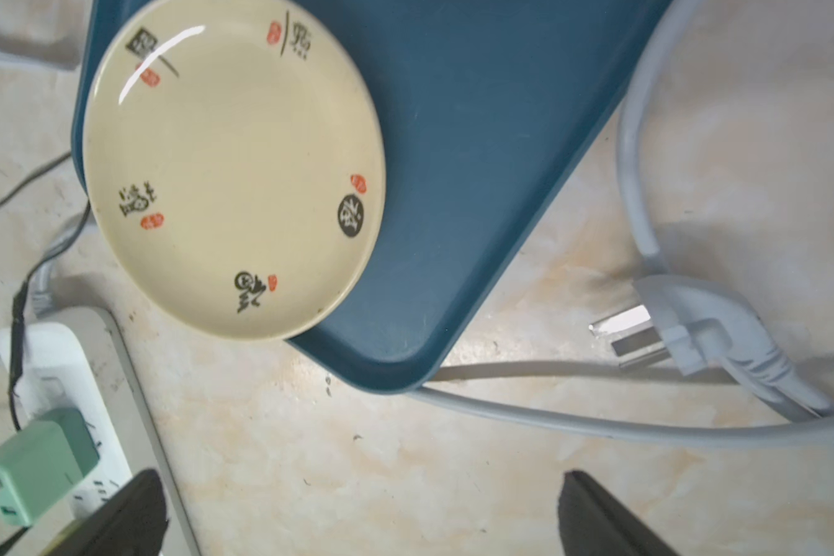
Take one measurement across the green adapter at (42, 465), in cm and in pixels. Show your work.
Real size ≈ 4.4 cm
Opposite edges: (18, 432), (64, 495)
Size in the image = √((64 - 18)² + (495 - 432)²) = 78 px
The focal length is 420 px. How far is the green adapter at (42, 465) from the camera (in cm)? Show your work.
Distance from the camera = focal length · real size / size in the image = 420 · 4.4 / 78 = 23.7 cm
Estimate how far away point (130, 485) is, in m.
0.08
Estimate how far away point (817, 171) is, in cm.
14.3
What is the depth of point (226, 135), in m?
0.20
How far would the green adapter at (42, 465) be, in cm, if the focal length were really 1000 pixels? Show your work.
Distance from the camera = focal length · real size / size in the image = 1000 · 4.4 / 78 = 56.4 cm
